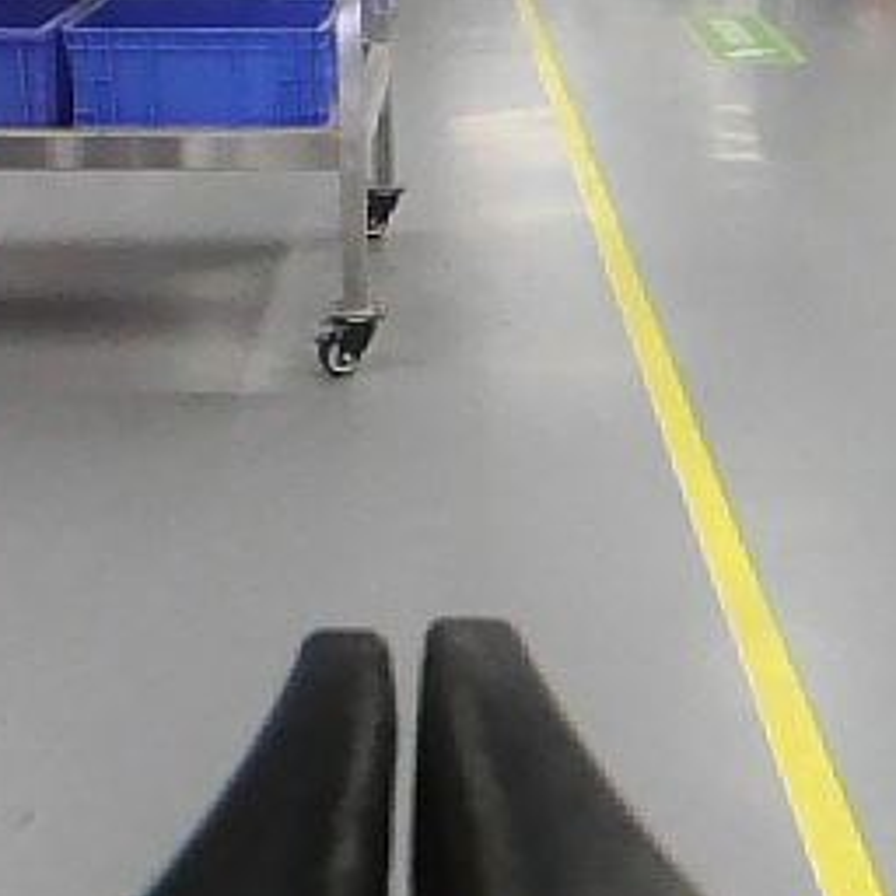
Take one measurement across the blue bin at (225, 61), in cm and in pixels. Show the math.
True span: about 40.8 cm
Edge pixels: (71, 61), (337, 61)
Span in pixels = 337 - 71 = 266 px
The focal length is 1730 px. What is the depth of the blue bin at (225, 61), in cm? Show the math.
Depth = focal length * true span / span in pixels = 1730 * 40.8 / 266 = 265.4 cm
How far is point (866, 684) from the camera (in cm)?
187.2
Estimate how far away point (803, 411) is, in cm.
256.5
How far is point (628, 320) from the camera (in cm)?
292.5
